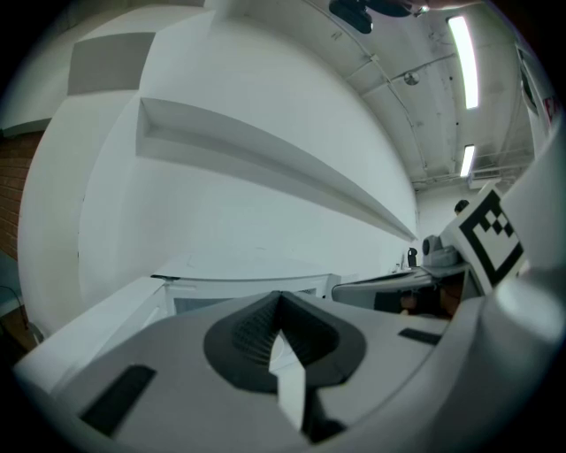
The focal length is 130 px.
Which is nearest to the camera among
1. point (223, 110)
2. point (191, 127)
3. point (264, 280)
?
point (264, 280)

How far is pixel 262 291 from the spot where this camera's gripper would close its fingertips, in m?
0.125

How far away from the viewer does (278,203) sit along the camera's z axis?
636 millimetres

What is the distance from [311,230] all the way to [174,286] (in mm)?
678

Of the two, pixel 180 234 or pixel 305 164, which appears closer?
pixel 180 234

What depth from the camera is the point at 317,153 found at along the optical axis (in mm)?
583

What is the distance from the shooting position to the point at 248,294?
0.656 ft

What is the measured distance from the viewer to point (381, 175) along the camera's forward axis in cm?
111.5

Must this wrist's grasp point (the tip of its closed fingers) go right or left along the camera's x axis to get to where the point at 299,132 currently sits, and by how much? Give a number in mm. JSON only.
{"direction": "right", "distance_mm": 66}

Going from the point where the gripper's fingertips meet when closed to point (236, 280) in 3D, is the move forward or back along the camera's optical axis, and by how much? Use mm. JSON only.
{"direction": "forward", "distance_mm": 81}

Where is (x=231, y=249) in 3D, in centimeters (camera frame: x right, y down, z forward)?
(-20.5, 8.8, 50.5)

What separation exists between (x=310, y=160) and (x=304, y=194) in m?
0.191

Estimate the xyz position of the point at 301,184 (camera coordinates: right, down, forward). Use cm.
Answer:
(10.1, -23.7, 72.1)

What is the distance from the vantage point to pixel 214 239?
1.553 feet

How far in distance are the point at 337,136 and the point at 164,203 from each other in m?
0.959

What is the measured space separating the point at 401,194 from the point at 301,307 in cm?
256.7

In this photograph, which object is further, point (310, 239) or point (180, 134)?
point (310, 239)

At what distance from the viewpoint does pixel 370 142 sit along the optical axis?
3.460 feet

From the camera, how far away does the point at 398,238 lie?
6.161 feet

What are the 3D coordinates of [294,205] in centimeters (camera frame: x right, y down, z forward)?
(5.8, -11.0, 68.6)

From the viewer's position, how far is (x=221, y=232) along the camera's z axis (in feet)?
1.606

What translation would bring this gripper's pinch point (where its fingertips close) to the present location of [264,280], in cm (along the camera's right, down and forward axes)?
(-3.9, 3.7, 10.6)

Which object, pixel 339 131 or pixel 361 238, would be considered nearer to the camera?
pixel 339 131

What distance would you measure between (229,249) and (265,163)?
434mm

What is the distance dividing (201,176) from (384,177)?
1594 millimetres

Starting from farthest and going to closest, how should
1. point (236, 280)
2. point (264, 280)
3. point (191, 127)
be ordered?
point (191, 127)
point (264, 280)
point (236, 280)

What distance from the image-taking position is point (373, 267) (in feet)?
3.987
